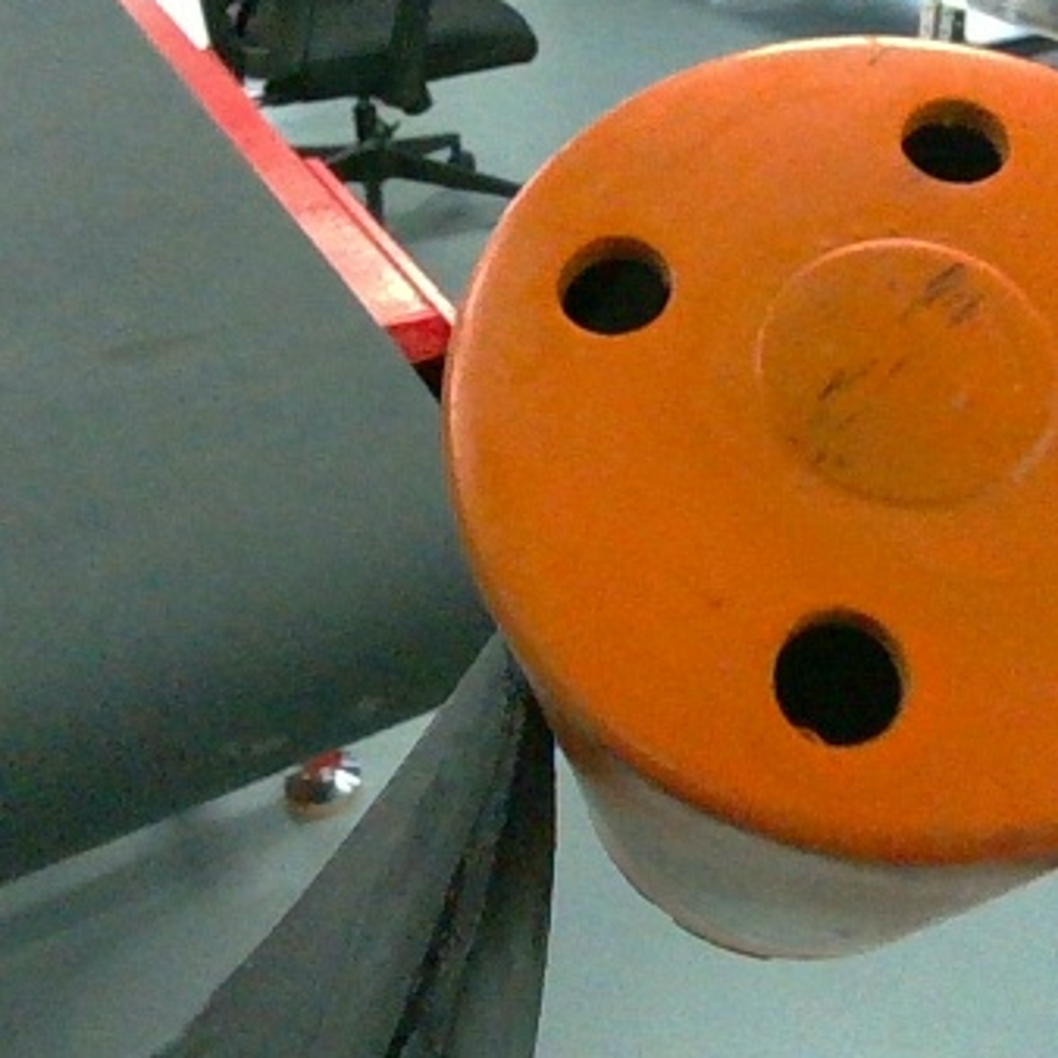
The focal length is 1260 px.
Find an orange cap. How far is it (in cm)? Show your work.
Location: (906, 449)
Edge pixels: (912, 42), (912, 862)
Span in pixels = 862 − 42 = 820 px
Physical span ≈ 4.4 cm
Depth = focal length × physical span / span in pixels = 1260 × 4.4 / 820 = 6.8 cm
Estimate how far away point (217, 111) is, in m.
0.848
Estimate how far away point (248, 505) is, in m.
0.468
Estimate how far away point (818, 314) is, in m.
0.063
